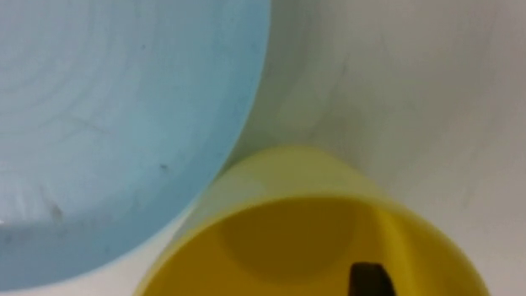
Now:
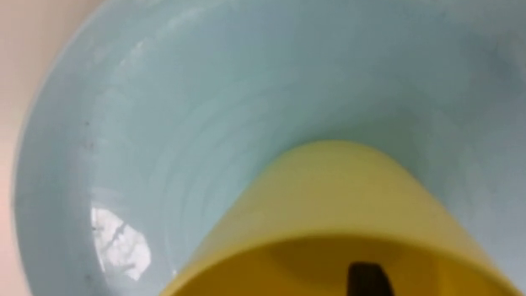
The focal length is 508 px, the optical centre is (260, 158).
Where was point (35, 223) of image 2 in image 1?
out of view
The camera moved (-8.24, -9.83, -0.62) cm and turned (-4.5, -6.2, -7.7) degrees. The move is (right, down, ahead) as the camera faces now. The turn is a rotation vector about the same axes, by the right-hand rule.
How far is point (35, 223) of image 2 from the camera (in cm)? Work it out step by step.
Same point in image 1: out of view, so can't triangulate
Depth by eye ≈ 19.2 cm
